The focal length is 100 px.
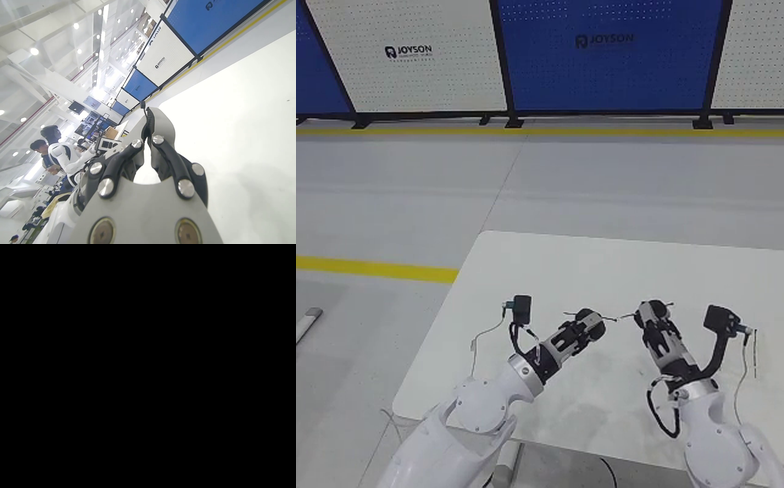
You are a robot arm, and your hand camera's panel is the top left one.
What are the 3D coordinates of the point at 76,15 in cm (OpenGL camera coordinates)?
(-237.5, 297.9, -309.3)

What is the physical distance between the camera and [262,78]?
25.2cm

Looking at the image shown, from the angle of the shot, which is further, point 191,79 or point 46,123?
point 46,123

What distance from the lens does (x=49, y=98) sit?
13.404 feet

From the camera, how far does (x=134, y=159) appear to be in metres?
0.085

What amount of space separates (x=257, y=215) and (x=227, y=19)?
2.455 metres

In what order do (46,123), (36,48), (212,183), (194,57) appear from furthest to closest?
1. (46,123)
2. (36,48)
3. (194,57)
4. (212,183)

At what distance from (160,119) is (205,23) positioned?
244.9cm

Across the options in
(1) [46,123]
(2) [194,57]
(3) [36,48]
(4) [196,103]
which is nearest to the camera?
(4) [196,103]

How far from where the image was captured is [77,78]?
4.424 metres

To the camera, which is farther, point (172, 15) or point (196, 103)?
point (172, 15)

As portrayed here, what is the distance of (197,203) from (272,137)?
222mm

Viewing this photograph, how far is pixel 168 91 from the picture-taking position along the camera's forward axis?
2.764 metres

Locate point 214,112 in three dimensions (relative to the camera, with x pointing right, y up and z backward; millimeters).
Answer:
(181, 6, -312)

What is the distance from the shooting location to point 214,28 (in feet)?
5.827

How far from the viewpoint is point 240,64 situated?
335 millimetres

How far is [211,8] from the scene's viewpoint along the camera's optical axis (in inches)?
63.79

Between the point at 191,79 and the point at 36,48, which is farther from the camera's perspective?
the point at 36,48

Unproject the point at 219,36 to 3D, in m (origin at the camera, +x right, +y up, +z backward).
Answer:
(1.158, 1.384, -1.830)

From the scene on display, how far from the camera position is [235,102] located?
0.273 metres

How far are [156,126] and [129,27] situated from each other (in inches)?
268.59

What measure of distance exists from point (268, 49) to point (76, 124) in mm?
5669

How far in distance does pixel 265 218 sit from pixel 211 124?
193 millimetres
